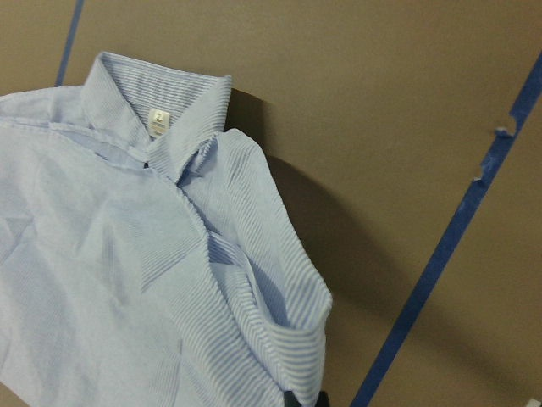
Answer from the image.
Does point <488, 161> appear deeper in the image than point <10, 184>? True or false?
false
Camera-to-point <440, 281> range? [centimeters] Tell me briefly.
Point <440, 281> appears at a camera distance of 24.3 centimeters.
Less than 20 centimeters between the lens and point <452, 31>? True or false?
false
